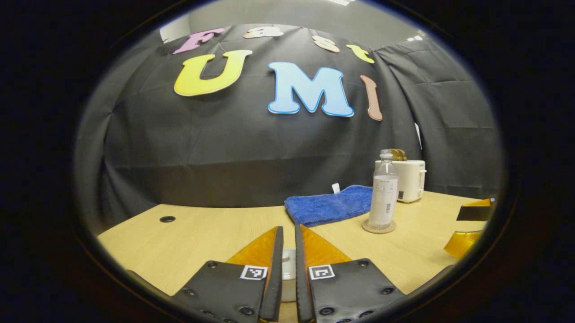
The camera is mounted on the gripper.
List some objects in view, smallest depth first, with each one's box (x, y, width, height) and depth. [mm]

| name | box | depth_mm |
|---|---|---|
| clear glass bottle | [366, 149, 33, 81] | 239 |
| round cork coaster | [362, 219, 34, 14] | 242 |
| colorful letter cutout | [174, 50, 78, 46] | 410 |
| blue towel | [284, 185, 88, 42] | 433 |
| colorful letter cutout | [268, 62, 86, 55] | 540 |
| colorful letter cutout | [360, 75, 23, 46] | 586 |

